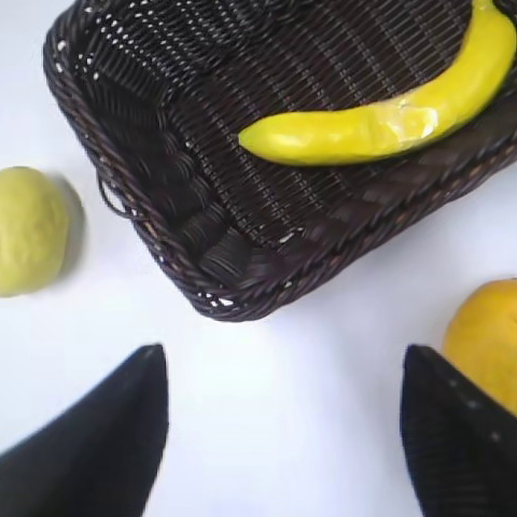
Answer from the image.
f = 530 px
Say whether the banana at (391, 114) is left of the gripper.
=> No.
Say whether the black basket at (175, 204) is left of the gripper.
=> Yes.
how far ahead of the gripper tips is the banana at (391, 114) along its axis
=> ~222 mm.
